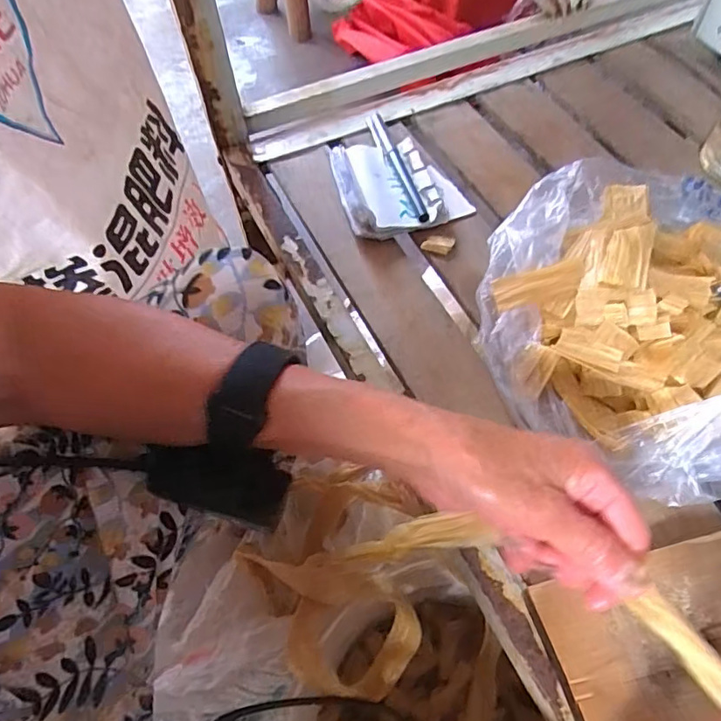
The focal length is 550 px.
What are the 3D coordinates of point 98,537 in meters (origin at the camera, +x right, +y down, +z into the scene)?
(-0.141, 0.097, 0.297)

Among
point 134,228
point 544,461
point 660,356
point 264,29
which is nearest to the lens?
point 544,461

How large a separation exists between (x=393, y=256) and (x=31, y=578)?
0.32 meters

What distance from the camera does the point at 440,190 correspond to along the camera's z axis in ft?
1.57

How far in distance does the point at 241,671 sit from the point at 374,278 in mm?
338

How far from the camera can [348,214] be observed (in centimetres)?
46.2

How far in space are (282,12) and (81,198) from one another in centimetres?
119.3

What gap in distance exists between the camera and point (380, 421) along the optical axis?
25.1 centimetres

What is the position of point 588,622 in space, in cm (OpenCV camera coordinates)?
(12.2, 14.0, 27.5)

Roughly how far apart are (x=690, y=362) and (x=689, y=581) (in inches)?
5.32

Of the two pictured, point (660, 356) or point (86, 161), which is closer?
point (660, 356)

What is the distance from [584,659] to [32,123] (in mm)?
430

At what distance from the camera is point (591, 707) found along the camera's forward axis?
25.6 centimetres

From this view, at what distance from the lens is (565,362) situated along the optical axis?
35.6 centimetres

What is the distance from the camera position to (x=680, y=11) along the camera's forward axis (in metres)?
0.62

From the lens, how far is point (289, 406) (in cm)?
26.1

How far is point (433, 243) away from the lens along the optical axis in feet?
1.47

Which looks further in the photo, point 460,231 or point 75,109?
point 460,231

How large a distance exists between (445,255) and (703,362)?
0.20 metres

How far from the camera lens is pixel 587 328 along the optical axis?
0.36 m

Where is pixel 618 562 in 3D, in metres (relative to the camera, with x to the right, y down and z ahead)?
(0.115, 0.090, 0.231)

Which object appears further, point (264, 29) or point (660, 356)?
point (264, 29)

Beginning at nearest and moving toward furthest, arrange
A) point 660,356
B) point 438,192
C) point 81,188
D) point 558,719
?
point 558,719, point 660,356, point 81,188, point 438,192
